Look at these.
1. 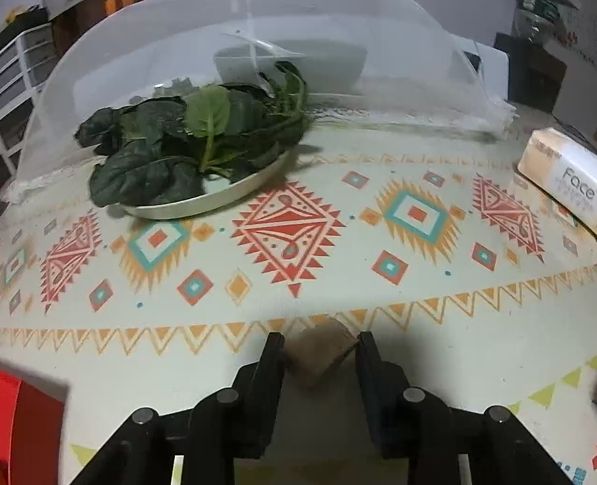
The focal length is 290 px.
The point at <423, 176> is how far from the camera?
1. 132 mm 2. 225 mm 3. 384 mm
2.
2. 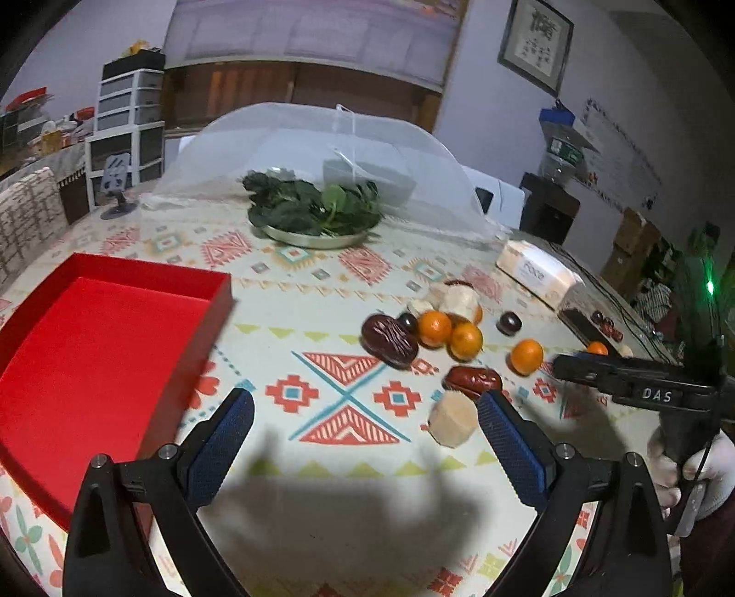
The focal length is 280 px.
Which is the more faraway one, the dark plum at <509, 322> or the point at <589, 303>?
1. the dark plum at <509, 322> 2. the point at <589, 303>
2.
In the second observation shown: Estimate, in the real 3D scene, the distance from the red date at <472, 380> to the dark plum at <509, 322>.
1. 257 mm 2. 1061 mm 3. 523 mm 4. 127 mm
4.
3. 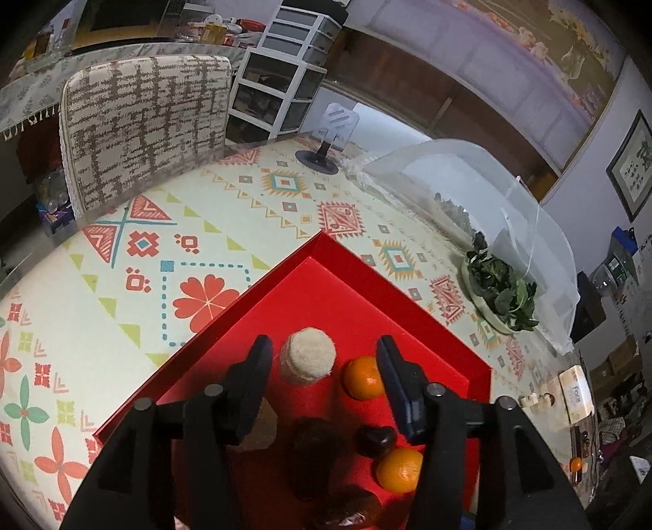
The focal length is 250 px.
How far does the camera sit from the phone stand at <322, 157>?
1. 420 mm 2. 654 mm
1.
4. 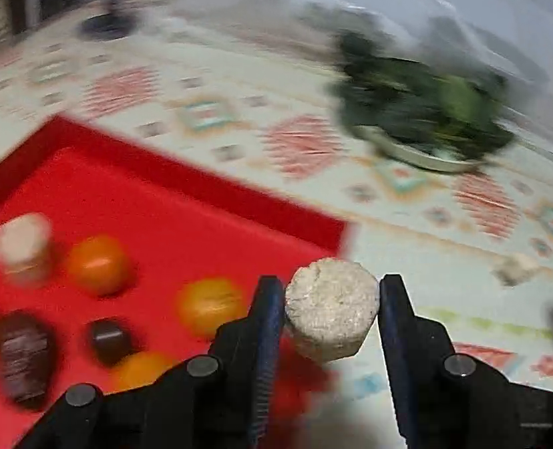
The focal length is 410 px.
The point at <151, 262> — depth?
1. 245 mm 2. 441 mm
1.
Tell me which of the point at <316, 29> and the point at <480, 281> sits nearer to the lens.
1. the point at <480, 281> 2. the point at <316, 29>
1.
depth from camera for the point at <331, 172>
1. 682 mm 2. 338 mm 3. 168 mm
2.
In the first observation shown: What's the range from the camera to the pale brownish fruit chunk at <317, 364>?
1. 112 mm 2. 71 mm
1.
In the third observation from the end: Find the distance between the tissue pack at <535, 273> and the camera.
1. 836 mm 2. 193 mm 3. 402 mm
3.
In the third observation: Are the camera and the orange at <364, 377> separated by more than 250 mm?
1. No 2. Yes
1.
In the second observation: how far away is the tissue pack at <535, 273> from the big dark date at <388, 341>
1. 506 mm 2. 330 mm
2.
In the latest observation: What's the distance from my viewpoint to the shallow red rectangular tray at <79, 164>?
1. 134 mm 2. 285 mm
2.
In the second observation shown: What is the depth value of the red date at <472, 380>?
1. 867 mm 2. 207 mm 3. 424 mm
2.
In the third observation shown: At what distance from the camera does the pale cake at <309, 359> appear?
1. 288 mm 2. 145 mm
2.
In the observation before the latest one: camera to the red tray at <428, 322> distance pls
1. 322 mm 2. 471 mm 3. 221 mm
3.
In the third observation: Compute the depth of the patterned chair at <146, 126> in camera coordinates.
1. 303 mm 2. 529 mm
1.
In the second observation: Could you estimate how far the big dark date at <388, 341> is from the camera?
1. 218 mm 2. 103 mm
1.
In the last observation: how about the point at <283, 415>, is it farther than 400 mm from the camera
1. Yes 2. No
2.
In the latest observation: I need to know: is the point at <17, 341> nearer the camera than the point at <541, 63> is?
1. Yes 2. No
1.
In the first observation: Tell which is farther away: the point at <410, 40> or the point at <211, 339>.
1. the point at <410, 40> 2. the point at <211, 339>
1.
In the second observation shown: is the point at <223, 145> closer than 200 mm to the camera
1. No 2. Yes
1.
